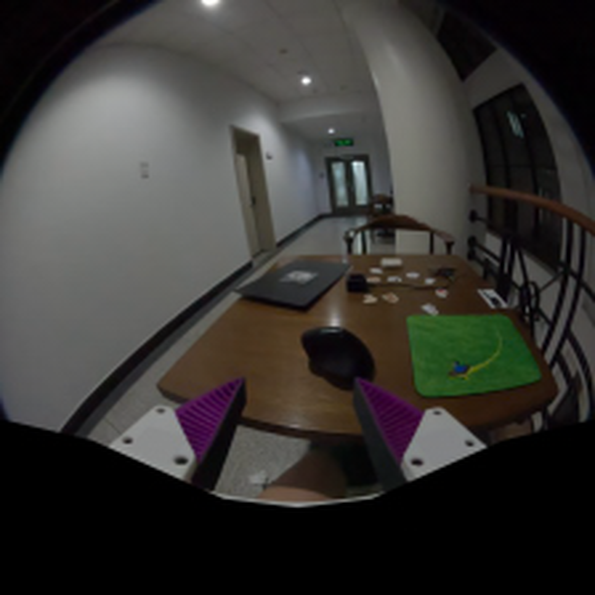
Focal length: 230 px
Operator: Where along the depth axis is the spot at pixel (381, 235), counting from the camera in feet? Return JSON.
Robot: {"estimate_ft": 13.5}
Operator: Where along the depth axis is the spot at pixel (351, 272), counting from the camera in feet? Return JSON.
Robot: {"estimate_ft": 2.3}
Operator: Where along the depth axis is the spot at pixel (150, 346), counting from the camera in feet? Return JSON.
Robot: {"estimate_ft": 5.5}
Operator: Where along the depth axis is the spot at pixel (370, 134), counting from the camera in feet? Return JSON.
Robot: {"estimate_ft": 16.8}
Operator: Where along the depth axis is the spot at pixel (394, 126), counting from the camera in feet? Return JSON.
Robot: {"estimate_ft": 4.3}
